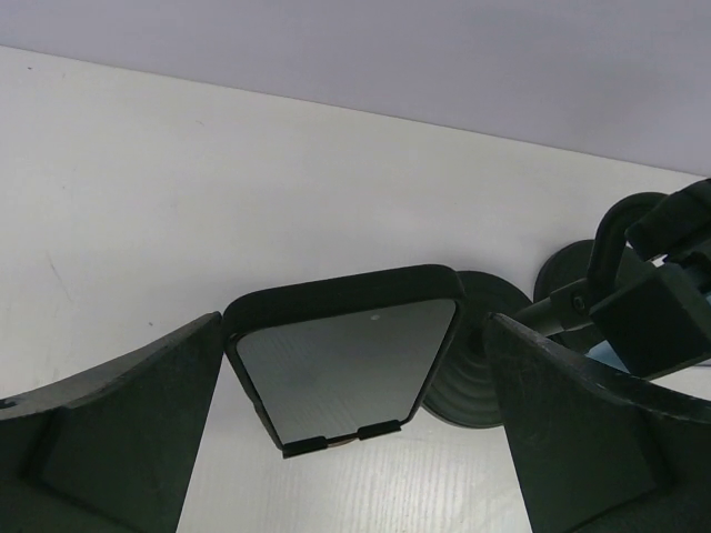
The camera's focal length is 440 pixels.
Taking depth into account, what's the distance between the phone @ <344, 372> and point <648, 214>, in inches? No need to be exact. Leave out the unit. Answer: 4
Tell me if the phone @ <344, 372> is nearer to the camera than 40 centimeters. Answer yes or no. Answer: yes
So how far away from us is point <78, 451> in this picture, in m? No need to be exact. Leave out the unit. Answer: 0.07
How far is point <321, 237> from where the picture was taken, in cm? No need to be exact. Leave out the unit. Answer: 33
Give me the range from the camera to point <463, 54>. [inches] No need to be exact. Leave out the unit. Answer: 12
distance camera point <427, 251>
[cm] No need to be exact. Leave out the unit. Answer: 34
